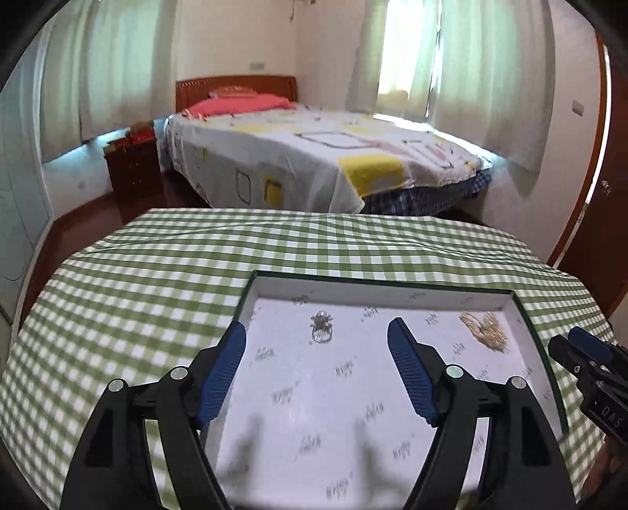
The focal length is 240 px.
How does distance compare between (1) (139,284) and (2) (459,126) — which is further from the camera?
(2) (459,126)

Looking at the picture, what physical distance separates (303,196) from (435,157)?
2.277ft

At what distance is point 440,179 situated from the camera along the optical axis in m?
0.782

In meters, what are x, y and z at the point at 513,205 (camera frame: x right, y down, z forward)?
(1.377, -0.355, 1.220)

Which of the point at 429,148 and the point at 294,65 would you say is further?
the point at 294,65

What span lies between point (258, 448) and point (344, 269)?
23.2 cm

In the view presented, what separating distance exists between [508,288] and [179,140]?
175.9 cm

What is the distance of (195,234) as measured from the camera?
0.353m

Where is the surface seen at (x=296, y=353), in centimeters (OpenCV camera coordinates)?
(-1.6, 9.1, 20.9)

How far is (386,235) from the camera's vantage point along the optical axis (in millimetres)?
409

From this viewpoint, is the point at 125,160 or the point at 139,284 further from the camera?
the point at 125,160

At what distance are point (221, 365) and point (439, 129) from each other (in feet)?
6.099

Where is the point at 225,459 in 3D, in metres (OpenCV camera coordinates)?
(-0.068, 0.153, 0.124)

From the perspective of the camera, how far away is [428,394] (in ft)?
0.209

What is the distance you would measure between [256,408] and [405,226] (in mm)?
401

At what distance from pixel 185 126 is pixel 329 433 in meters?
1.660

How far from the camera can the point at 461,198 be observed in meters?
1.135

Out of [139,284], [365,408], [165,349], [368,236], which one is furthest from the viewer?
[368,236]

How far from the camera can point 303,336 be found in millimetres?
225

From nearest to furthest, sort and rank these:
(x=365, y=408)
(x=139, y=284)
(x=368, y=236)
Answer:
1. (x=365, y=408)
2. (x=139, y=284)
3. (x=368, y=236)

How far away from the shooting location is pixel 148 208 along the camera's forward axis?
4.815ft

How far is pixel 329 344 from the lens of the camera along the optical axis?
0.719 ft

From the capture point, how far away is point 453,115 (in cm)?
124.3
